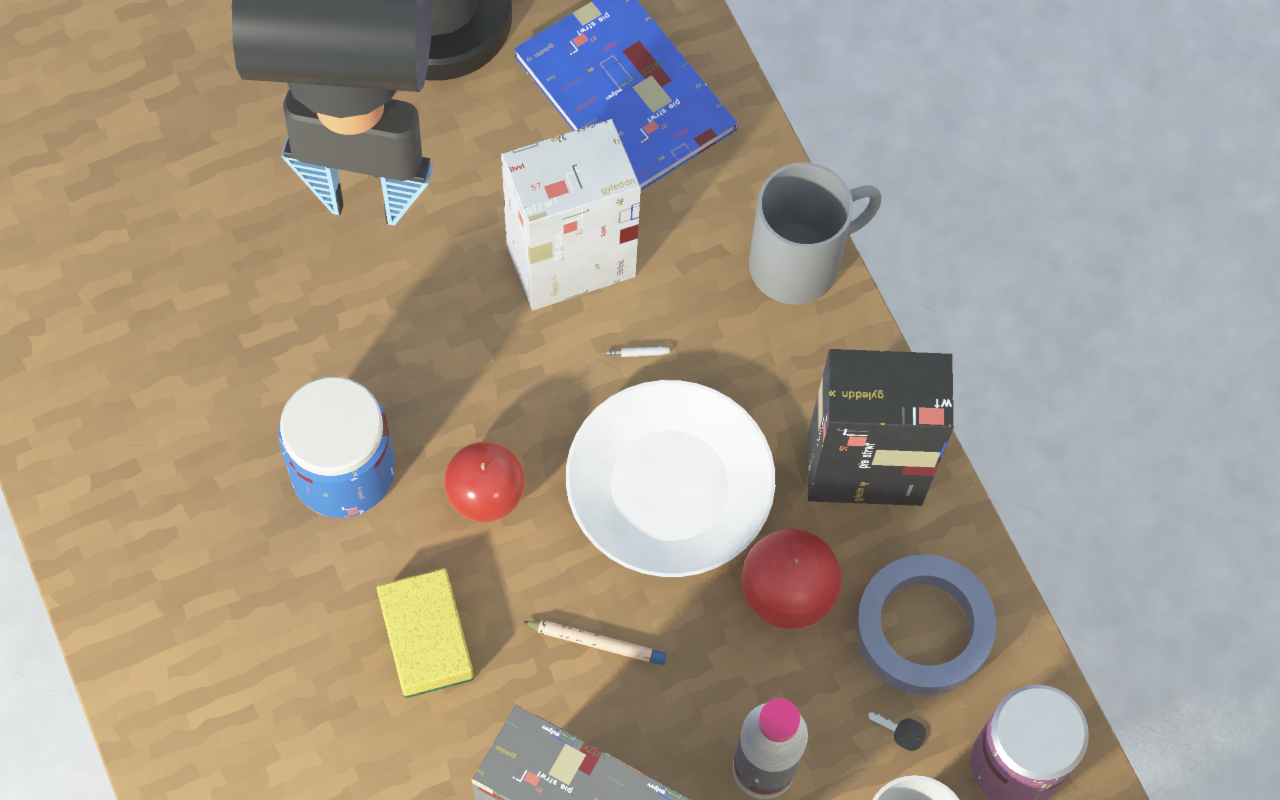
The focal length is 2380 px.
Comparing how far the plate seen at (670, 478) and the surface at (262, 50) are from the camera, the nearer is the surface at (262, 50).
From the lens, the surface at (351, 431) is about 188 centimetres away.
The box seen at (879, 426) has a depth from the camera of 182 centimetres.
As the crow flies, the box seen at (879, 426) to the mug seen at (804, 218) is 30 centimetres.
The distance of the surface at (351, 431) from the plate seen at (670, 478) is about 28 centimetres.
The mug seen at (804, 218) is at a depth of 206 centimetres.
